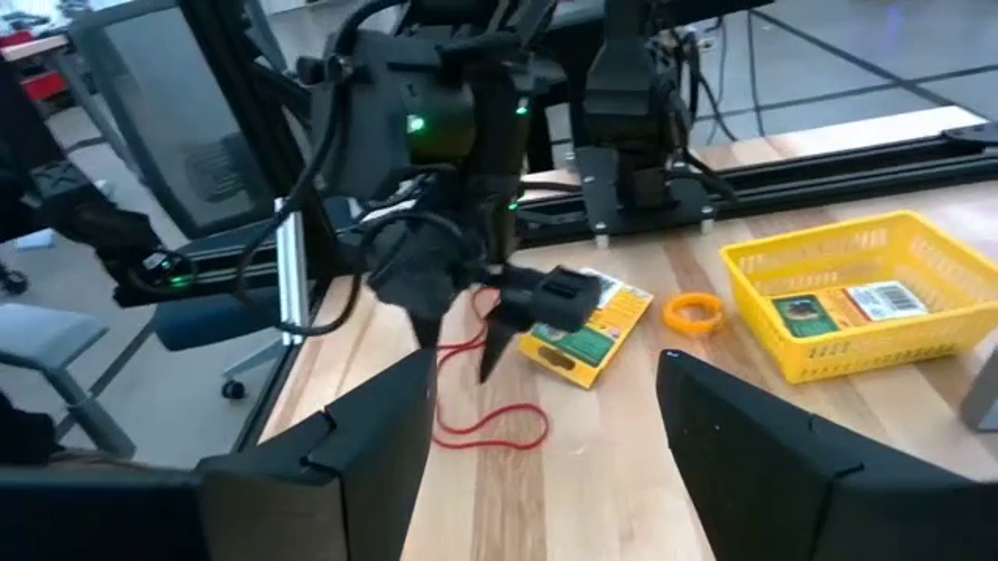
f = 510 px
Distance from the end of the fingers to the yellow basket at pixel [889, 246], please. (in inches) Number only.
=> 16.7
